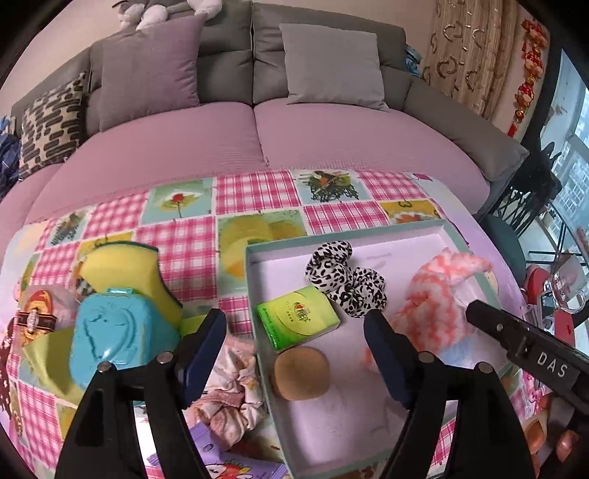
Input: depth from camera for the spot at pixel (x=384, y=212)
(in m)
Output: 0.328 metres
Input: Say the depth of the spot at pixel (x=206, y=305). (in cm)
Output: 22.1 centimetres
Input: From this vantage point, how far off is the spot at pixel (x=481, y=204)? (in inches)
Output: 24.8 inches
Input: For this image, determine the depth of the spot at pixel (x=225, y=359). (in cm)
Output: 15.3 centimetres
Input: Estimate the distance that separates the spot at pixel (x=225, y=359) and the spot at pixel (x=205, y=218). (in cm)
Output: 20.2 centimetres
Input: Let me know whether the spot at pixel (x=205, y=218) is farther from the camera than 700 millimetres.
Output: nope
